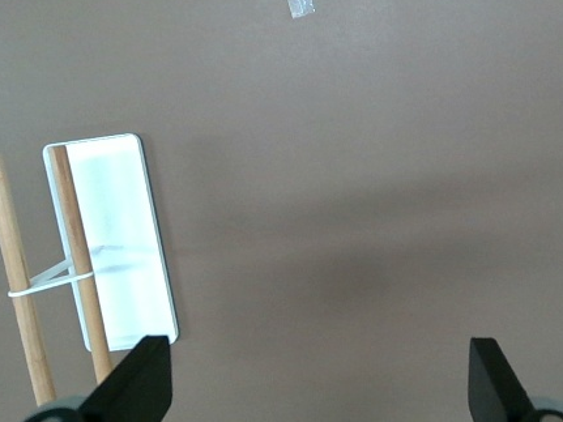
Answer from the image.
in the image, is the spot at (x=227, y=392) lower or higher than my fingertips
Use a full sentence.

The spot at (x=227, y=392) is lower in the image.

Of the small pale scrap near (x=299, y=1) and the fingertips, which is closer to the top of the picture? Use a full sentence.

The small pale scrap near (x=299, y=1) is nearer the top of the picture than the fingertips.

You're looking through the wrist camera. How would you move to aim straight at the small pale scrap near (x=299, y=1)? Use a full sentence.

The end effector points straight at the small pale scrap near (x=299, y=1) after shifting 1.8 in left and 7.4 in up.

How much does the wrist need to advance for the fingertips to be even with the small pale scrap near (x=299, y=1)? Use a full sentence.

The approach-axis offset between the TCP and the small pale scrap near (x=299, y=1) is 14.8 in.

